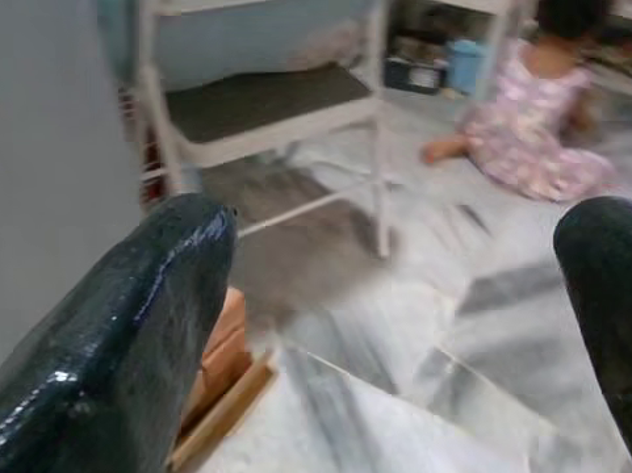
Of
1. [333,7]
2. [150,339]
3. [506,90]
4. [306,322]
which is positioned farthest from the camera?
[506,90]

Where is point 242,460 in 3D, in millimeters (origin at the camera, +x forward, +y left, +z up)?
(873, 114, -349)

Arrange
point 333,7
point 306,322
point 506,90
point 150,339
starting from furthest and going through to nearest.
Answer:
point 506,90 → point 306,322 → point 333,7 → point 150,339

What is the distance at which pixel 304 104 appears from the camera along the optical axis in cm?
89.5

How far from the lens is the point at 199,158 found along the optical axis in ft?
2.686

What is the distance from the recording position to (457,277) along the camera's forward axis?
1.155 meters

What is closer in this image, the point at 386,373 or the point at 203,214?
the point at 203,214

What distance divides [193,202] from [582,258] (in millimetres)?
67

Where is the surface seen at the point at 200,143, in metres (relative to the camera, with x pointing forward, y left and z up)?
(0.810, 0.173, 0.140)

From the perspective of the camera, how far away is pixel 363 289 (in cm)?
112.4

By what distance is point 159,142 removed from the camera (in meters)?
0.804

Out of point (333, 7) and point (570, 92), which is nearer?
point (333, 7)

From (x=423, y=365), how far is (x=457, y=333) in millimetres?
106

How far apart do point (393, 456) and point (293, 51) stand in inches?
27.17

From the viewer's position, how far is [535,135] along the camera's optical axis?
52.66 inches

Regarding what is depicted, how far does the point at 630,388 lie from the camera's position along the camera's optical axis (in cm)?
7.8

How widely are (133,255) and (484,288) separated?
1.133 metres

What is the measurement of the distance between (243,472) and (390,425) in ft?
0.807

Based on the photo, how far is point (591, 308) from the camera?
0.289 feet

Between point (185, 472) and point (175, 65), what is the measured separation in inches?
24.60

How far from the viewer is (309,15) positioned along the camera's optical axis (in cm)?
84.3

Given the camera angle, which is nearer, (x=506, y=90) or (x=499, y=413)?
(x=499, y=413)

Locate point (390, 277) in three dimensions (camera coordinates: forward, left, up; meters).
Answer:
(1.151, -0.161, -0.087)
